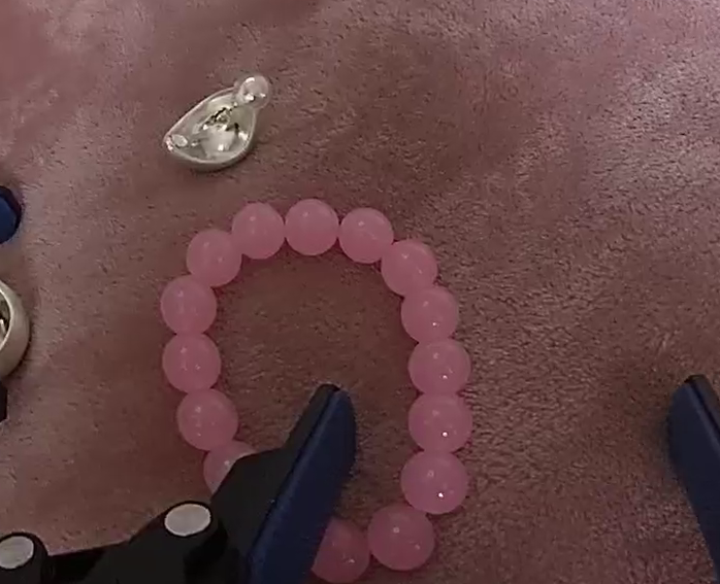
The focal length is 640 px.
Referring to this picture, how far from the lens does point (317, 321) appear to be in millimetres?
130

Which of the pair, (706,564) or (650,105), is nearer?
(706,564)

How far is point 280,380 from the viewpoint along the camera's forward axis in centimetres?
12.4

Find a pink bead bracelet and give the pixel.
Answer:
(307, 358)

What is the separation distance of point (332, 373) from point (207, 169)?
0.060m

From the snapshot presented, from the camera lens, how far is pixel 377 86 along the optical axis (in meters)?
0.156

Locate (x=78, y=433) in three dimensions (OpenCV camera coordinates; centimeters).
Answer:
(-6.0, 3.0, 12.1)

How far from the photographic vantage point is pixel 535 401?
0.373 ft

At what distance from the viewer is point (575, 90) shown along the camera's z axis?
0.151 m

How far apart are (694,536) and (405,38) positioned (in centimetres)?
13.9

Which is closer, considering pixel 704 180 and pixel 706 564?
pixel 706 564

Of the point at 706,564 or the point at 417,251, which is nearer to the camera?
the point at 706,564

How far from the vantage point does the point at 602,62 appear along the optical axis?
0.155 metres

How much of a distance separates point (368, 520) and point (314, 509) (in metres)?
0.015

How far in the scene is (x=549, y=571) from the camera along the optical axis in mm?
96

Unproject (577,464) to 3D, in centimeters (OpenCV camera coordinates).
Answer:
(3.7, 3.1, 10.6)

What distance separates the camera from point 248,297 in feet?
0.437

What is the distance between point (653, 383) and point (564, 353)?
0.060ft
